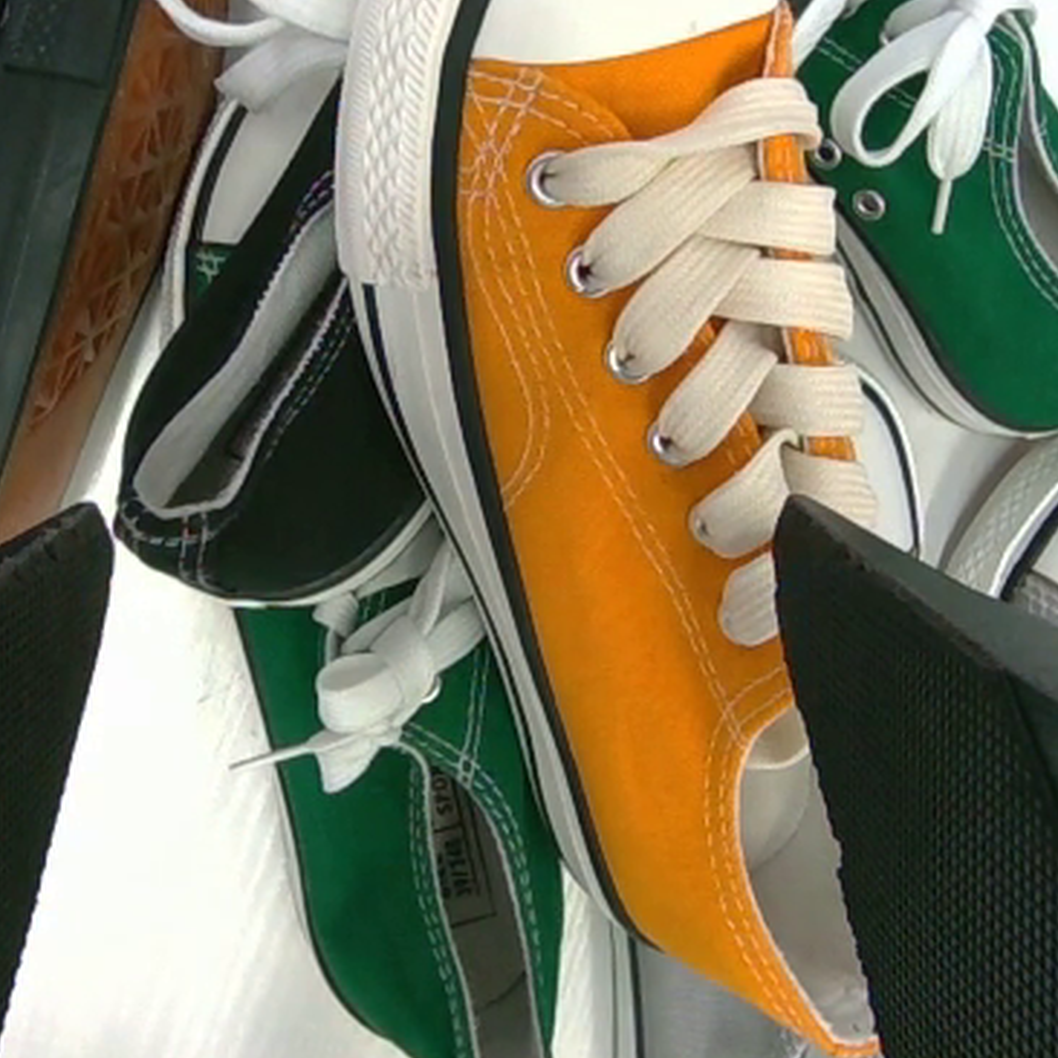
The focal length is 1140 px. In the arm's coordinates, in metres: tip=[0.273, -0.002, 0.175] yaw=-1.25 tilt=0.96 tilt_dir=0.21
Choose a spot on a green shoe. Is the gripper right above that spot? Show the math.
Green shoe: at (1010, 278)
Going straight down, the gripper lands at: (372, 507)
Offset right in the picture ≈ 0.165 m
Offset up in the picture ≈ 0.055 m
Picture right, in the arm's axes = (cos(yaw), sin(yaw)) = (cos(-1.25), sin(-1.25)) = (0.315, -0.949)
Picture up, in the arm's axes = (-sin(yaw), cos(yaw)) = (0.949, 0.315)
Move = offset right × picture right + offset up × picture up = 0.165 × (0.315, -0.949) + 0.055 × (0.949, 0.315) = (0.104, -0.139) m
Target = tip + move = (0.273, -0.002) + (0.104, -0.139) = (0.377, -0.141) m
Length of the move = √(0.104² + (-0.139)²) = 0.174 m
Lined up (within 0.02 m)? 0.174 ≥ 0.02, so no
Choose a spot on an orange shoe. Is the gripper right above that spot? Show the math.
Orange shoe: at (585, 232)
Going straight down, the gripper lands at: (372, 507)
Offset right in the picture ≈ 0.030 m
Offset up in the picture ≈ 0.047 m
Picture right, in the arm's axes = (cos(yaw), sin(yaw)) = (cos(-1.25), sin(-1.25)) = (0.315, -0.949)
Picture up, in the arm's axes = (-sin(yaw), cos(yaw)) = (0.949, 0.315)
Move = offset right × picture right + offset up × picture up = 0.030 × (0.315, -0.949) + 0.047 × (0.949, 0.315) = (0.054, -0.014) m
Target = tip + move = (0.273, -0.002) + (0.054, -0.014) = (0.327, -0.016) m
Length of the move = √(0.054² + (-0.014)²) = 0.056 m
Lined up (within 0.02 m)? 0.056 ≥ 0.02, so no
